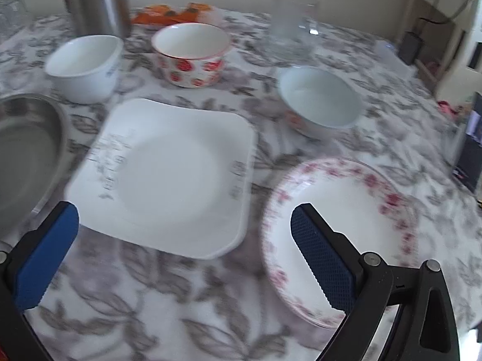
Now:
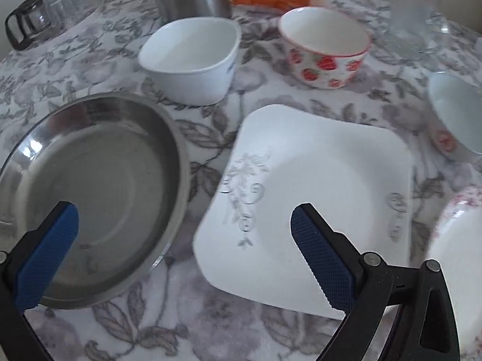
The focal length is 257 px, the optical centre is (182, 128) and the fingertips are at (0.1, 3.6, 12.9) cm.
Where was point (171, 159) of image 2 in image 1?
[58, 141]
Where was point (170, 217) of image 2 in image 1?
[51, 180]
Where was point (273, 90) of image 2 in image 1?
[147, 91]
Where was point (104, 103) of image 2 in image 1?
[18, 102]
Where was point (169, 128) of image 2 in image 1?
[60, 118]
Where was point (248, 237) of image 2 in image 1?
[110, 194]
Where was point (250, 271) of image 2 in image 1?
[108, 216]
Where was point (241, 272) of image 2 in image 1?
[99, 215]
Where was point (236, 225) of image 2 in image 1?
[99, 183]
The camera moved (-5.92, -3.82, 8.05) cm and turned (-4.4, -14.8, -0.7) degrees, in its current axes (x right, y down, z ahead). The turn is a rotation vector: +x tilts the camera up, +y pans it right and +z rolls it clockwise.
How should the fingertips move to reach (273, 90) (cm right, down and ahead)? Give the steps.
Same point in image 1: (147, 91)
Lens distortion: too large to triangulate
Depth ~ 28.2 cm
Right of the camera ~ 10.5 cm
Down from the camera ~ -4.4 cm
From the fingertips = (right, down, depth) - fingertips = (10.5, -4.4, 28.2) - (0.1, 3.6, 12.9) = (10.4, -8.0, 15.3) cm
Would the fingertips close on that exact spot? no
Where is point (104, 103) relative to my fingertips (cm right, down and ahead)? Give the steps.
Same point in image 1: (18, 102)
Lens distortion: too large to triangulate
Depth ~ 28.9 cm
Right of the camera ~ -9.1 cm
Down from the camera ~ -3.0 cm
From the fingertips = (right, down, depth) - fingertips = (-9.1, -3.0, 28.9) - (0.1, 3.6, 12.9) = (-9.2, -6.6, 16.0) cm
Would the fingertips close on that exact spot? no
